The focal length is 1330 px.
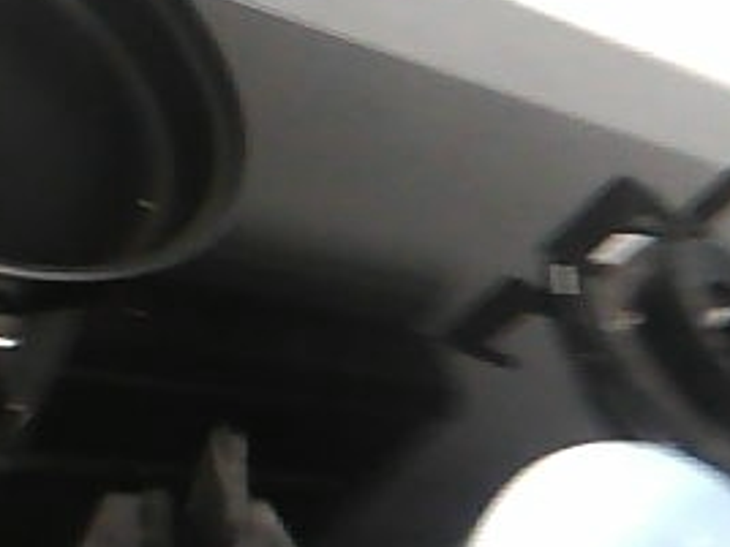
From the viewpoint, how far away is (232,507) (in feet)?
0.357

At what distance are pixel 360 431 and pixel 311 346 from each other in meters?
0.034

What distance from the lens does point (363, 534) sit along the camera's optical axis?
0.405 m

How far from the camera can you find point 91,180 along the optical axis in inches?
13.40

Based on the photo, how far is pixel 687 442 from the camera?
0.542 metres

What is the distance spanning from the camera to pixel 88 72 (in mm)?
365

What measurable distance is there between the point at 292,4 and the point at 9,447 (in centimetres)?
32.4

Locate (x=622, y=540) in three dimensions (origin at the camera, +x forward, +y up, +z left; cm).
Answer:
(36.9, -7.2, -6.8)

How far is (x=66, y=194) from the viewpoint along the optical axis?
0.334 metres

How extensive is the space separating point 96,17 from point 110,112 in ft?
0.108

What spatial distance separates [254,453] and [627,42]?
0.529 meters

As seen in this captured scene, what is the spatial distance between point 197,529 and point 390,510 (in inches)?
12.11

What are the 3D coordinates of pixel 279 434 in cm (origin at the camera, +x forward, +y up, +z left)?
(41.2, -5.0, 2.6)

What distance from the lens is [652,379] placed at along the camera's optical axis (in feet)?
1.826

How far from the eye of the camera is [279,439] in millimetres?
411

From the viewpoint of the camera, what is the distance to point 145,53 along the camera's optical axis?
1.207 feet

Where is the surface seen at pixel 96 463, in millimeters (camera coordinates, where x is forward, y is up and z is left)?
(364, -53, 74)
